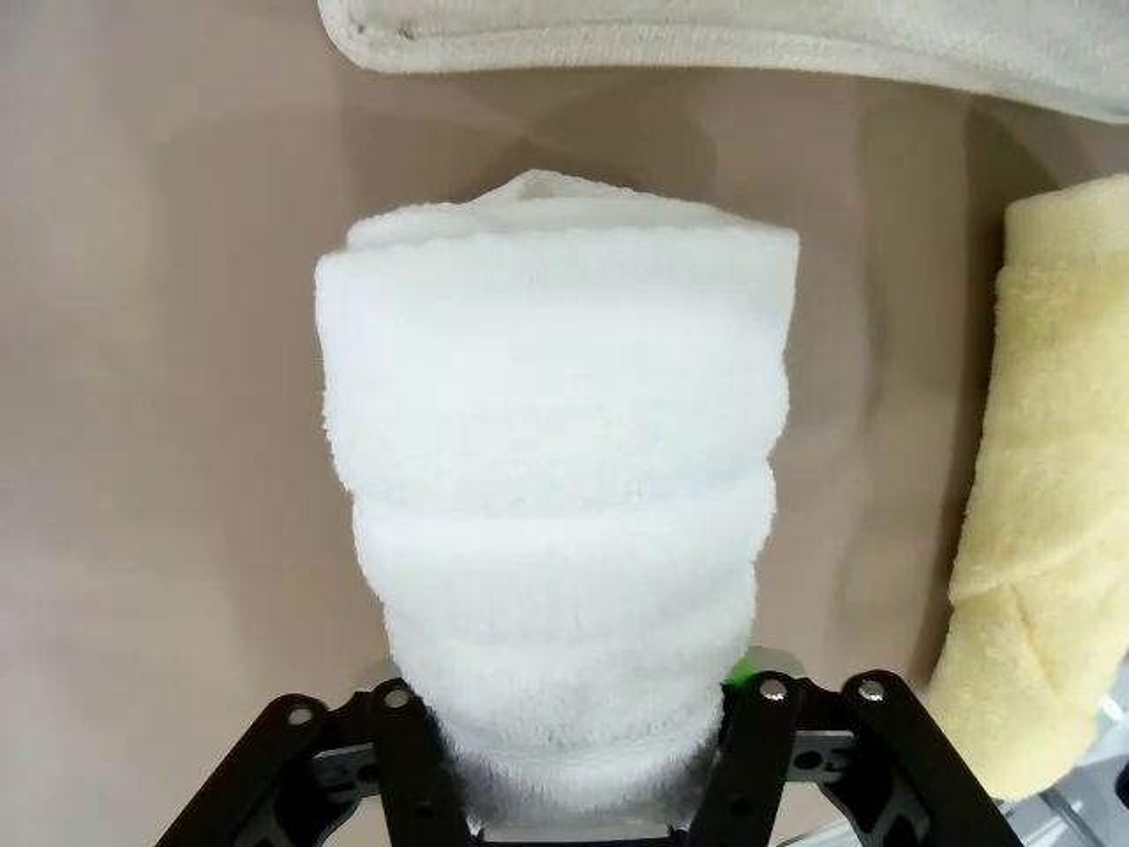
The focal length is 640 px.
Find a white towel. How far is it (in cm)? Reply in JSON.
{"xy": [556, 512], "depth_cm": 8.2}
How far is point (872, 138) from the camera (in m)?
0.148
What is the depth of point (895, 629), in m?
0.215
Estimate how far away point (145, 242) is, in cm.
12.3
